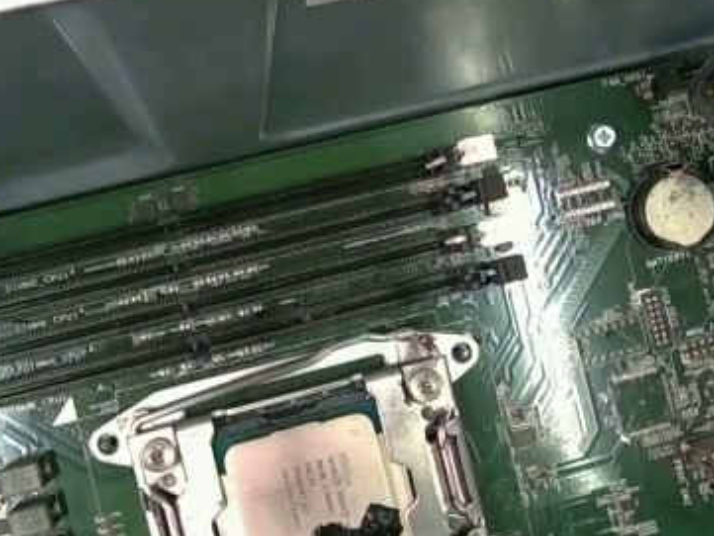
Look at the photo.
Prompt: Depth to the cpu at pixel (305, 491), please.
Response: Approx. 0.198 m

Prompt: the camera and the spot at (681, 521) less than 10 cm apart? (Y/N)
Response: N

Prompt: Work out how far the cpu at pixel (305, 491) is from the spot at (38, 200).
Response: Approx. 0.101 m

